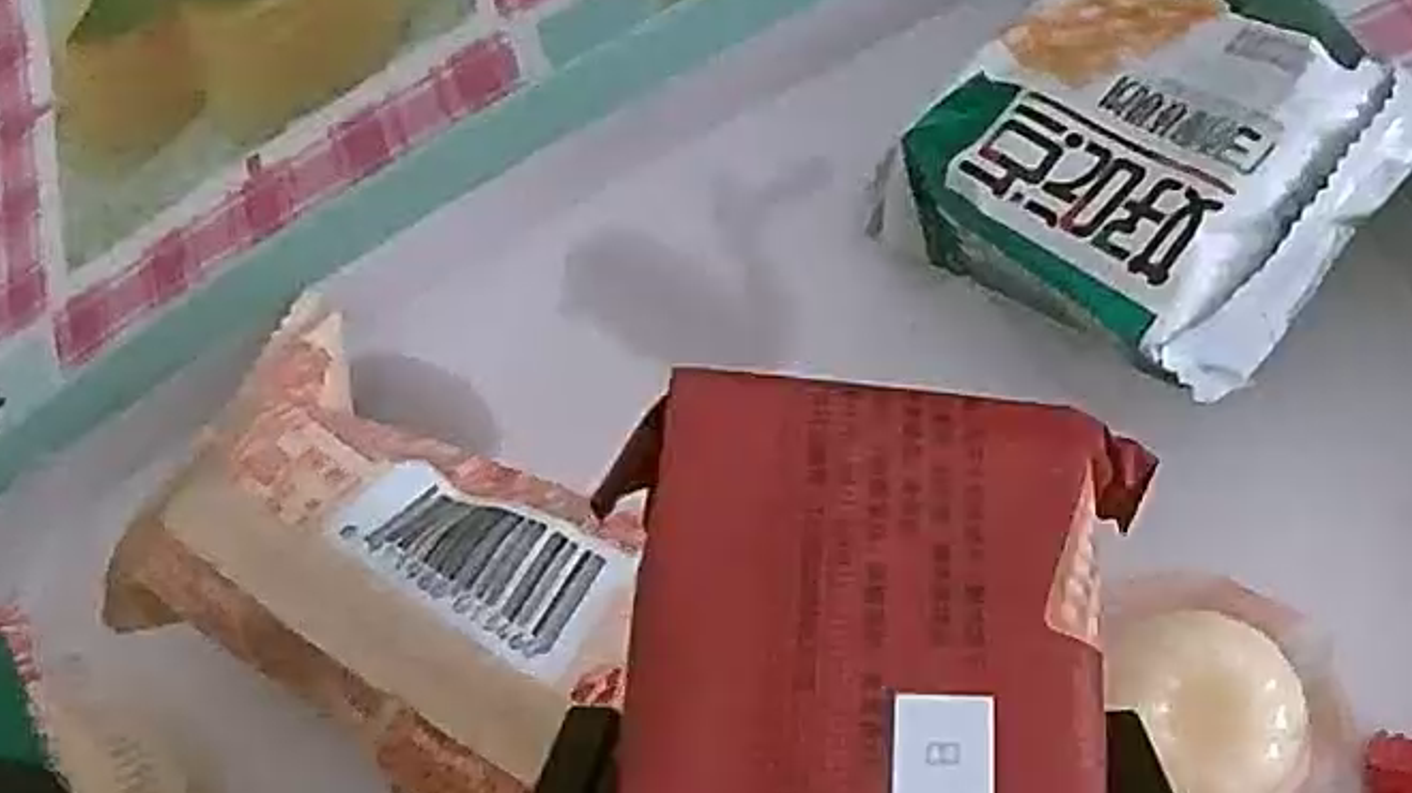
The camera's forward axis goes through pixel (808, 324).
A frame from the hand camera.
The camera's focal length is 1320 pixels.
Input: In mm, what is the displacement from the camera's optical center to the brown-red packet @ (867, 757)? Use the axes x right, y up, z backward.
Output: (2, -28, -100)
Input: Give the barcode label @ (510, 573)'s coordinates in the camera frame, in mm, with axes x right, y up, z backward.
Output: (-44, -24, -175)
